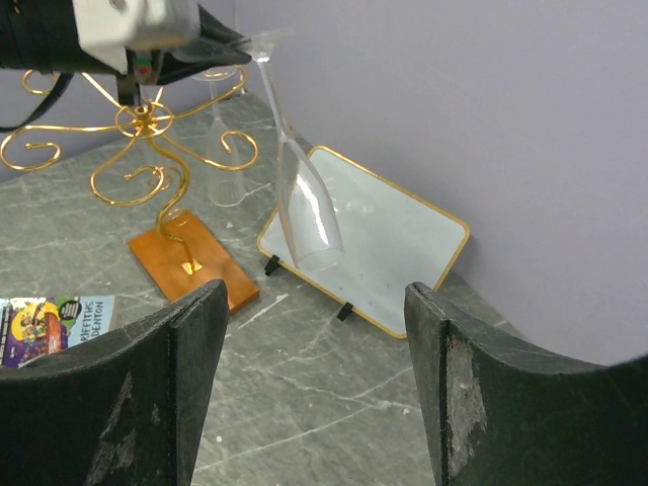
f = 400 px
camera to the rack at (142, 122) distance pls
Use centimetres. Roughly is fine. -> 41
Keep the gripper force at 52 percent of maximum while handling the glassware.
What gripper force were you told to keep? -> 52 percent of maximum.
What is the depth value of pixel (581, 391)? Use centimetres. Roughly is fine. -> 5
Find the depth of pixel (630, 113). Use centimetres. Roughly is fine. -> 42
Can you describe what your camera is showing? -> Another gripper is holding a clear stemmed glass upside down beside a gold metal glass holder on a grey marbled surface, with a small whiteboard and a book nearby.
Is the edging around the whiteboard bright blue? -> No, the edging around the whiteboard is gold-yellow.
For this image, determine the depth of pixel (597, 186). Use centimetres. Roughly is fine. -> 48
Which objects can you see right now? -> I can see clear stemmed glasses, a gold curly metal rack on a wooden base, a small whiteboard, a colourful book, a robot gripper and my own dark fingers.
